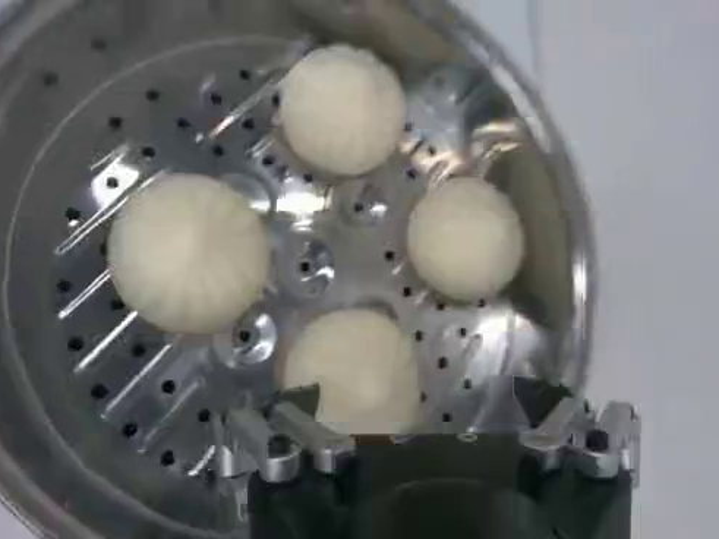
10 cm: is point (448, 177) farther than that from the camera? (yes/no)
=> Yes
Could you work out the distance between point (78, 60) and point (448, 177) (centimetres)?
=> 20.9
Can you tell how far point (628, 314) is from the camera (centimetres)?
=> 42.1
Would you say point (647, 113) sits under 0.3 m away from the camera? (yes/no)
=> No
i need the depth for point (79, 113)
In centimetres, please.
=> 25.4
